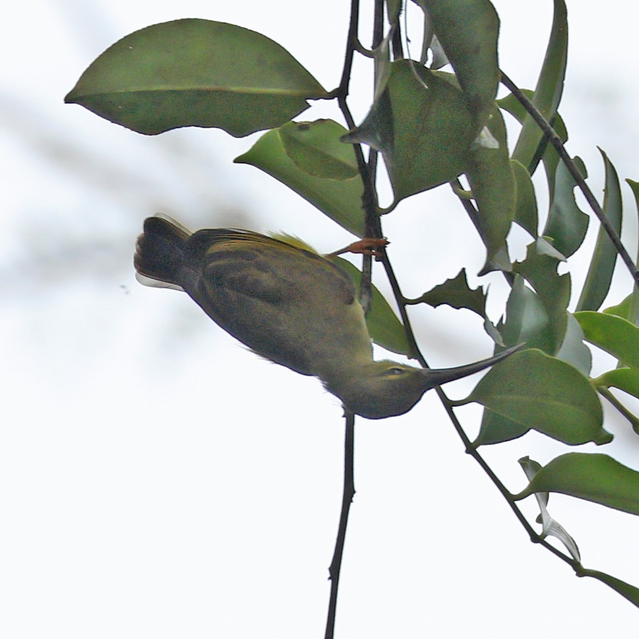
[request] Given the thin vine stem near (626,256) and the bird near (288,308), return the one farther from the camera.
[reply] The bird is more distant.
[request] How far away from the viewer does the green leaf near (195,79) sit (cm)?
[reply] Its depth is about 38.5 centimetres.
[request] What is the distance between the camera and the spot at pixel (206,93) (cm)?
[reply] About 38.8 centimetres from the camera.
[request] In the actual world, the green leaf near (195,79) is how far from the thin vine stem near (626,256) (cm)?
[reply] About 13.4 centimetres, straight-line.
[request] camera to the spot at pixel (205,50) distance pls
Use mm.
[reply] About 384 millimetres from the camera.
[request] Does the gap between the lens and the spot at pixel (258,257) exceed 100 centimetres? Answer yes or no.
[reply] no
